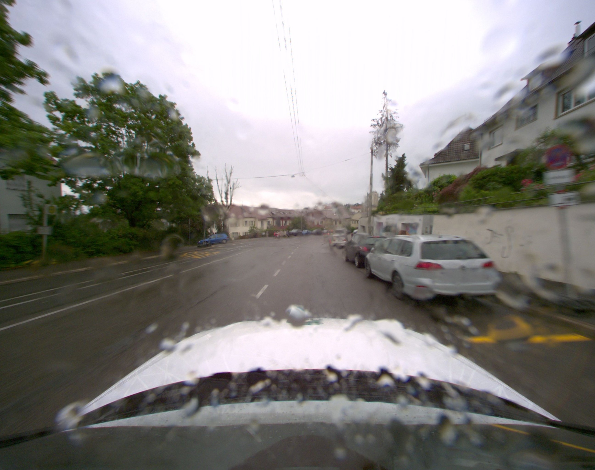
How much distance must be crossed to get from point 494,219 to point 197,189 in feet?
60.2

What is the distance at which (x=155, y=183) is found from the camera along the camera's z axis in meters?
14.9

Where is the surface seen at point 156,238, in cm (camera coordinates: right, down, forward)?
(-1083, 35, 1660)

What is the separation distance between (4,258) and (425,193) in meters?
27.7

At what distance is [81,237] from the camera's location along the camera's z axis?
1109cm

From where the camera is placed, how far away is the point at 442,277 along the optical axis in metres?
4.24

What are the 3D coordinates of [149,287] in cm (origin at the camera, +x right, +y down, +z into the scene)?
(-433, 152, 634)

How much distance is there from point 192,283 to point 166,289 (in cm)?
80

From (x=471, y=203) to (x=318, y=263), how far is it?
734 cm

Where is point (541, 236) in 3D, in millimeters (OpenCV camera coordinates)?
(6760, 84, 6271)

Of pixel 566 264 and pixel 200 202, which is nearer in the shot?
pixel 566 264

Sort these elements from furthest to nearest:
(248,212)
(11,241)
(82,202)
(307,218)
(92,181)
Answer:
(307,218), (248,212), (92,181), (82,202), (11,241)

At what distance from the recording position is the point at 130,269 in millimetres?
9121

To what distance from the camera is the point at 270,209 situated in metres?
68.3

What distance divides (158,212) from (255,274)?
15.2m

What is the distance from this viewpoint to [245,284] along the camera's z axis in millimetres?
6844

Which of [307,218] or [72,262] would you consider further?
[307,218]

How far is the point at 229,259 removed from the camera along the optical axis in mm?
12644

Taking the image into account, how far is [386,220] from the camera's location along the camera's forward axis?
19169 millimetres

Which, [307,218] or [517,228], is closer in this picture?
[517,228]

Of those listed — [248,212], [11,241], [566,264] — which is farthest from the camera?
[248,212]

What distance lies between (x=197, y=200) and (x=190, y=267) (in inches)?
385

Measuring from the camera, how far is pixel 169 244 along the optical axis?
18170mm
